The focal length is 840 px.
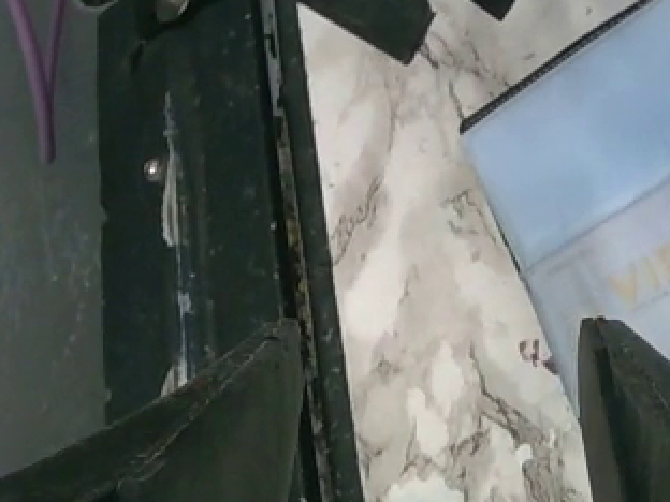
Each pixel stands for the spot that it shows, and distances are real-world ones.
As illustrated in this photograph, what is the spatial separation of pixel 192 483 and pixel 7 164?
53.0 cm

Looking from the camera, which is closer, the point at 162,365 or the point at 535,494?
the point at 535,494

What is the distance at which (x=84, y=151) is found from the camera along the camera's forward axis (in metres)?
0.523

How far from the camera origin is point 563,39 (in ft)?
1.029

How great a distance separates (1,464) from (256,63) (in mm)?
265

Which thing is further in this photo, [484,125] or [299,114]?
[299,114]

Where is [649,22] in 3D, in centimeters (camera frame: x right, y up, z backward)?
(10.7, 7.8, -27.3)

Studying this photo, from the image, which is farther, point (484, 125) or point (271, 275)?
point (271, 275)

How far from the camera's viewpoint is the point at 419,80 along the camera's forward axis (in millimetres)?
359

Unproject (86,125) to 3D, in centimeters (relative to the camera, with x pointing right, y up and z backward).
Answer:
(-14.5, 7.5, -52.8)

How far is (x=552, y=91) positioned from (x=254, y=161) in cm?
17.4

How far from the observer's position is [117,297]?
46.6 centimetres

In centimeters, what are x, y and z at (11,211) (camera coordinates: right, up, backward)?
(-19.9, 2.5, -56.4)

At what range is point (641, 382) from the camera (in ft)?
0.344

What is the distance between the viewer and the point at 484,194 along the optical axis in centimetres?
32.3

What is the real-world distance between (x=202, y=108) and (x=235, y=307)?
0.382ft

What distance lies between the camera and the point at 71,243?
1.667 ft

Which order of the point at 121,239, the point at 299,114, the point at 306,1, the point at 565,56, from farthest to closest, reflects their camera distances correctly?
1. the point at 121,239
2. the point at 299,114
3. the point at 565,56
4. the point at 306,1

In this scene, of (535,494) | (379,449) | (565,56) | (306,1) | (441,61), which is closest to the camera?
(306,1)

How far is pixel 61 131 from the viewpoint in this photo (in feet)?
1.793

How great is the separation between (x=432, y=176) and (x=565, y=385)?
0.363 ft

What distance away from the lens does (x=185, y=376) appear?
1.352ft

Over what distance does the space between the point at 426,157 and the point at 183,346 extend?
154mm
